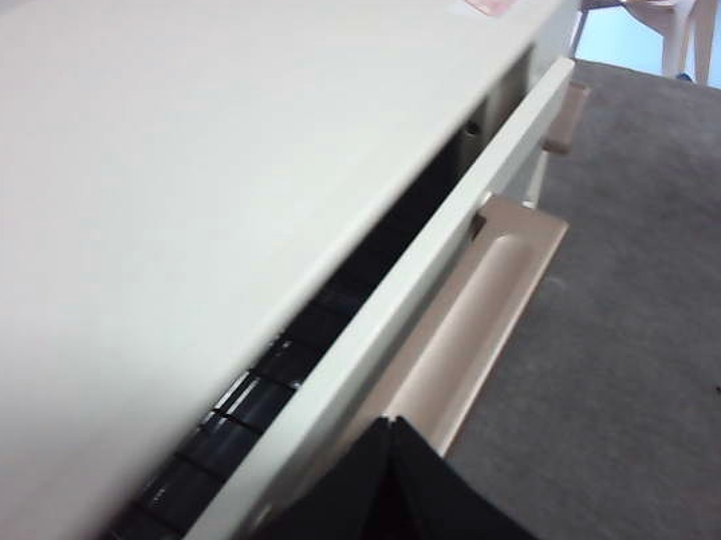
fingers to the beige handle at (430, 382) how far
Tell me briefly.
Answer: About 2.7 centimetres from the beige handle at (430, 382).
